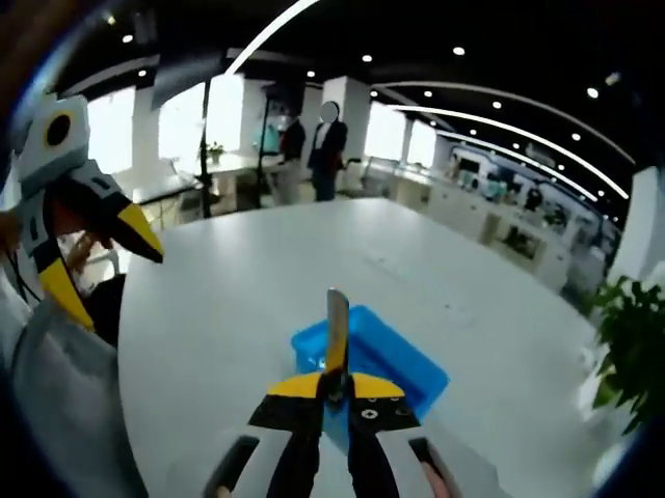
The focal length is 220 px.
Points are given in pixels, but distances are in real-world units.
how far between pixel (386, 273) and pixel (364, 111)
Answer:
about 14.3 feet
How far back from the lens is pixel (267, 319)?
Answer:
about 1.1 feet
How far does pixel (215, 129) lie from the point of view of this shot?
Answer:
about 9.0 feet
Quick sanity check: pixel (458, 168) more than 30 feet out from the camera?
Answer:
no
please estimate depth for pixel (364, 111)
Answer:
about 11.7 feet
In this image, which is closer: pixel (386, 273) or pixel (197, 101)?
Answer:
pixel (386, 273)
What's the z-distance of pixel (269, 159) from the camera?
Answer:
about 7.0 feet
